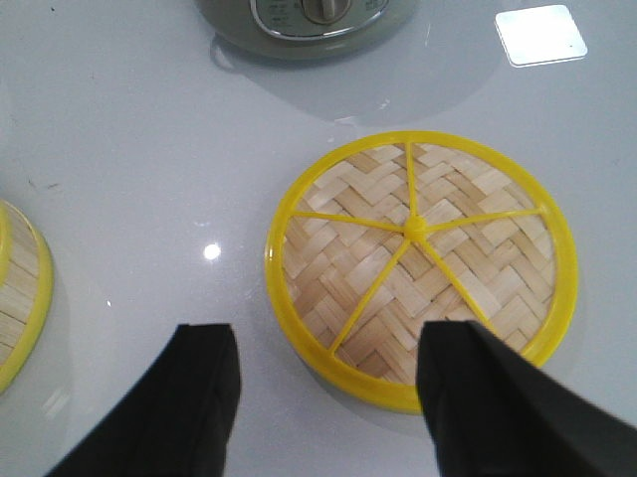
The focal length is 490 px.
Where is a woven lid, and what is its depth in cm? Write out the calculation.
Location: (412, 228)
Opposite edges: (279, 318), (558, 209)
Apparent span = √((558 - 279)² + (318 - 209)²) = 300 px
Real span ≈ 21.6 cm
Depth = focal length · real span / apparent span = 490 · 21.6 / 300 = 35.3 cm
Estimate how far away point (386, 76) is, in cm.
47.2
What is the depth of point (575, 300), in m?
0.326
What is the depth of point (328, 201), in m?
0.373
